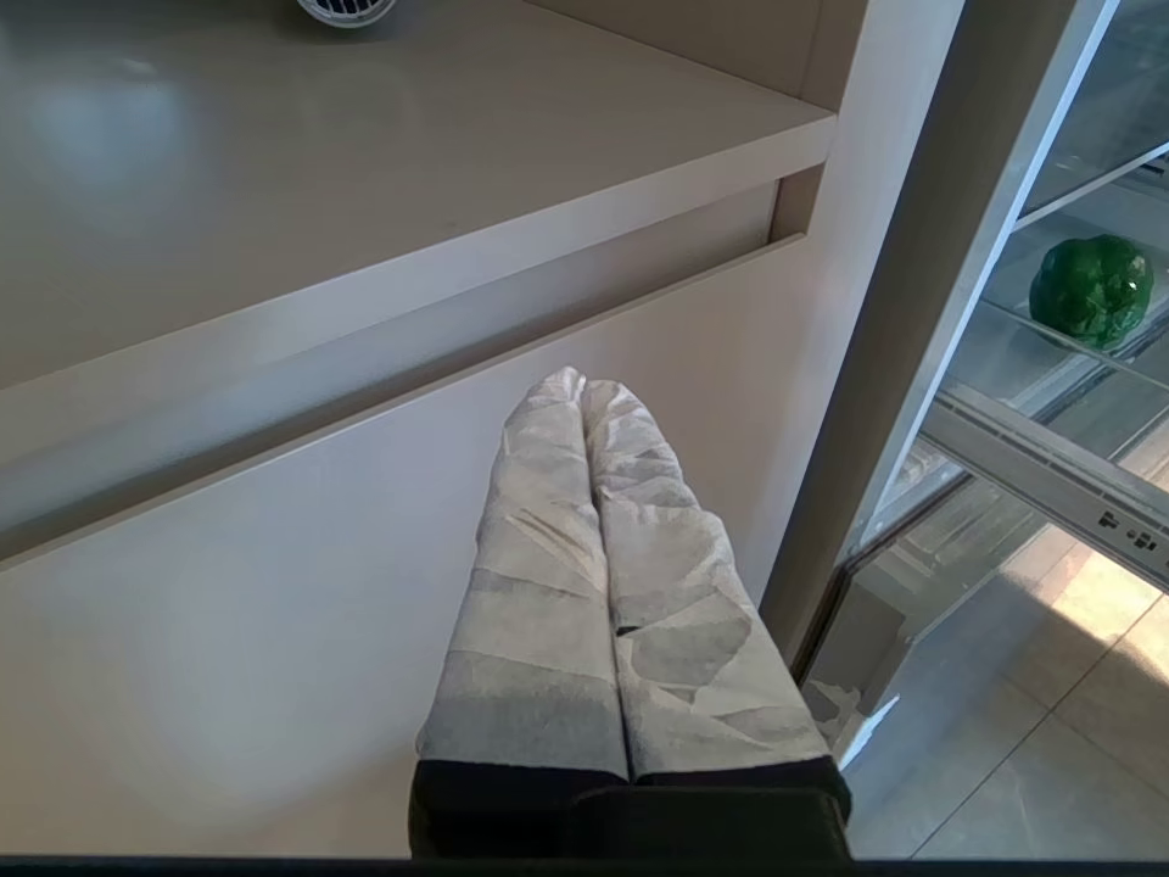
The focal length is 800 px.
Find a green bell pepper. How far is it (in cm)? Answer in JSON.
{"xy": [1092, 281], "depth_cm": 58.5}
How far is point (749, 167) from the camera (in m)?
0.284
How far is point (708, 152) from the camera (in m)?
0.270
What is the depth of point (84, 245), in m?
0.220
